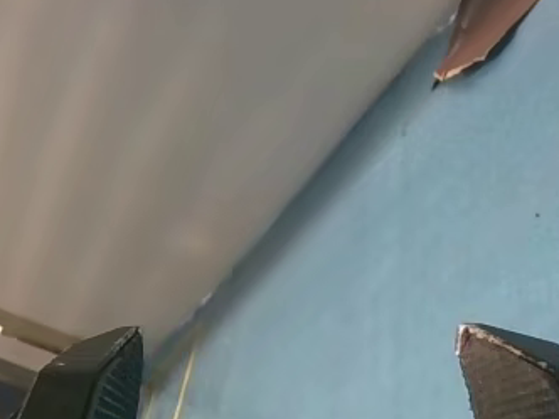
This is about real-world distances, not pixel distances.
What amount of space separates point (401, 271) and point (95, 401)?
353mm

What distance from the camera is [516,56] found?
1.321 ft

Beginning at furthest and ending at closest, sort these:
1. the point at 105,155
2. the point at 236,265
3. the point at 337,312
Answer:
the point at 236,265 > the point at 105,155 > the point at 337,312

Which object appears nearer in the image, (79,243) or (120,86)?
(120,86)

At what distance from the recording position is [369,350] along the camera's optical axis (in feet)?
1.323

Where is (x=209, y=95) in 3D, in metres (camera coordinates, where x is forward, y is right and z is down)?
(0.637, -0.066, -0.107)

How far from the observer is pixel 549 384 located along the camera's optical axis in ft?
0.253

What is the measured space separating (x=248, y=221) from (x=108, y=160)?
6.64 inches

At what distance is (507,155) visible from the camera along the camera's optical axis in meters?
0.364

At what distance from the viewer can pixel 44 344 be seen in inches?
40.71

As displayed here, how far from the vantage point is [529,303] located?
0.963 feet

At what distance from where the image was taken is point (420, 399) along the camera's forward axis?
0.331 meters

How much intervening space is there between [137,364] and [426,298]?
29.7 cm

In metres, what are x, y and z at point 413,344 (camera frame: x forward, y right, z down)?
(0.362, 0.072, 0.073)

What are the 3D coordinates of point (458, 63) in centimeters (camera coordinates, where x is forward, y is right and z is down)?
(46.1, 11.7, -9.5)

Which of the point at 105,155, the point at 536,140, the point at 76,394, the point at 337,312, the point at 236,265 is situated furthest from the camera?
the point at 236,265

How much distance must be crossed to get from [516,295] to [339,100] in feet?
1.122

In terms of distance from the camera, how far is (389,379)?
36.5cm

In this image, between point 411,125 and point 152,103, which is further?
point 152,103

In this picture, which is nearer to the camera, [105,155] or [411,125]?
[411,125]

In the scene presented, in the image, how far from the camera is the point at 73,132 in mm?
701

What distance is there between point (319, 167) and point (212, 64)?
0.482 feet

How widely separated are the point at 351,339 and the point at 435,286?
3.36 inches
